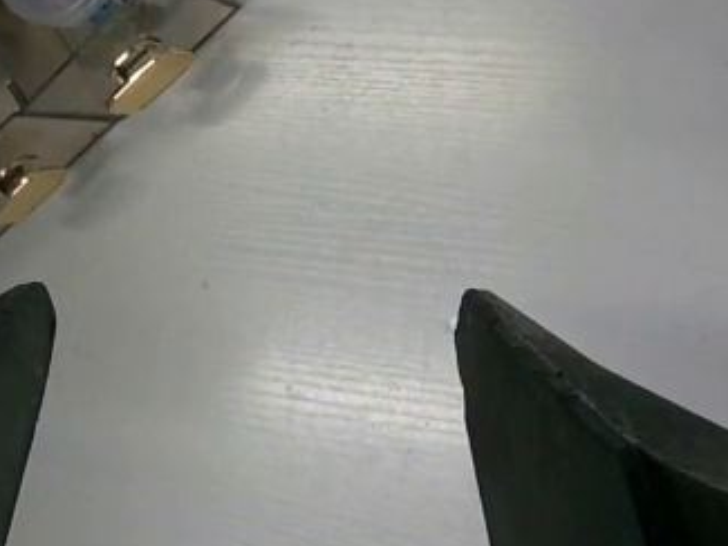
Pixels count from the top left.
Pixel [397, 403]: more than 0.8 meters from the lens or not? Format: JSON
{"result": false}
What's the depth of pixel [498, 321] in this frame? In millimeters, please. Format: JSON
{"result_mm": 127}
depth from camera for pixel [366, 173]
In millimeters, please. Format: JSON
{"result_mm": 347}
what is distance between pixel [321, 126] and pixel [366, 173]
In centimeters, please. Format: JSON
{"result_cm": 2.7}
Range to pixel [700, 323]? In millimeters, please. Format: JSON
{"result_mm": 312}
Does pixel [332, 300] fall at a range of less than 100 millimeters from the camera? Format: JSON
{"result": false}
